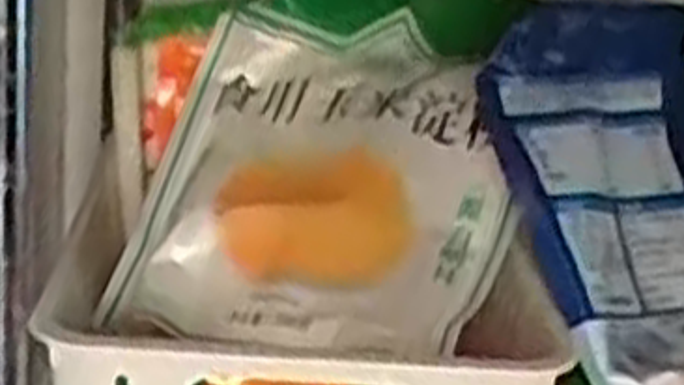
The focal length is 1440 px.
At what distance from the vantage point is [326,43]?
2.250ft

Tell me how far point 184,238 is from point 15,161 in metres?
0.14

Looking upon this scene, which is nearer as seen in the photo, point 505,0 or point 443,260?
point 443,260

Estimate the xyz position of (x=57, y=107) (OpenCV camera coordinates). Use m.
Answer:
(-0.152, -0.045, 0.765)

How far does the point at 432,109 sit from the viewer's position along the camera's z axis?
2.092 feet

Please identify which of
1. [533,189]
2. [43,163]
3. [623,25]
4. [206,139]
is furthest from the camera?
[43,163]

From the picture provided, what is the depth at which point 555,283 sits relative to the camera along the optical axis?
505 millimetres

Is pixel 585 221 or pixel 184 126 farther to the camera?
pixel 184 126

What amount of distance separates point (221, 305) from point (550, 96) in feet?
0.50

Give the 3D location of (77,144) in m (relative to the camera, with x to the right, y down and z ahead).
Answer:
(-0.141, -0.025, 0.765)

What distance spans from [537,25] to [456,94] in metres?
0.09

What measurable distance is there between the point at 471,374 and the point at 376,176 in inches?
6.12

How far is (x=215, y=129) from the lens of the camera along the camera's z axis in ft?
2.10

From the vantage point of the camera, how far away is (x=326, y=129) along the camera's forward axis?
2.096 ft

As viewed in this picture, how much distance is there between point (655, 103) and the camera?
0.59 metres

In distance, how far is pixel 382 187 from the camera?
606mm

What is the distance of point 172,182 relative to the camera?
24.80 inches

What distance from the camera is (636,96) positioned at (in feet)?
1.93

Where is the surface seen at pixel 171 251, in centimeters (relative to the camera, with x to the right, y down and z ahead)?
(-7.1, 2.4, 59.3)

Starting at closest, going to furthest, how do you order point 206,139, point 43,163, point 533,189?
point 533,189 < point 206,139 < point 43,163

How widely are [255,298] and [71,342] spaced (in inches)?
4.47

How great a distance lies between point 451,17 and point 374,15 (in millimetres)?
39

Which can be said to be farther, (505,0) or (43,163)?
(43,163)
